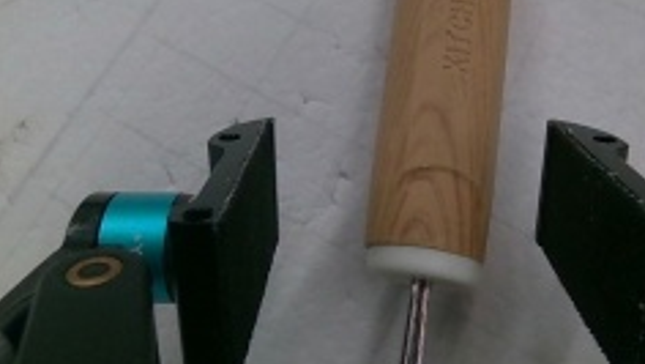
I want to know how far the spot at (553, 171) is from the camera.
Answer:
~9.2 cm
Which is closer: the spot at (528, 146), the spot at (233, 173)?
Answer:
the spot at (233, 173)
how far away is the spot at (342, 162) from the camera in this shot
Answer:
~12.4 cm
